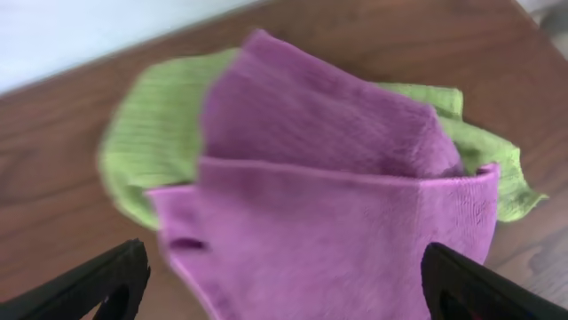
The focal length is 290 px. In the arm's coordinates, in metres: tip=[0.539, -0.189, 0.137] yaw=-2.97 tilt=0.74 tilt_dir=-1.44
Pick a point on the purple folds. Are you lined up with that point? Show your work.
Purple folds: pixel (328, 231)
Going straight down, the gripper lands at: (275, 258)
Offset right in the image ≈ 0.035 m
Offset up in the image ≈ 0.017 m
Image right, in the arm's axes = (cos(yaw), sin(yaw)) = (cos(-2.97), sin(-2.97)) = (-0.985, -0.171)
Image up, in the arm's axes = (-sin(yaw), cos(yaw)) = (0.171, -0.985)
Move = offset right × image right + offset up × image up = 0.035 × (-0.985, -0.171) + 0.017 × (0.171, -0.985) = (-0.032, -0.023) m
Goal = tip + move = (0.539, -0.189) + (-0.032, -0.023) = (0.507, -0.212) m
Length of the move = √((-0.032)² + (-0.023)²) = 0.039 m
Lined up (within 0.02 m)? 0.039 ≥ 0.02, so no
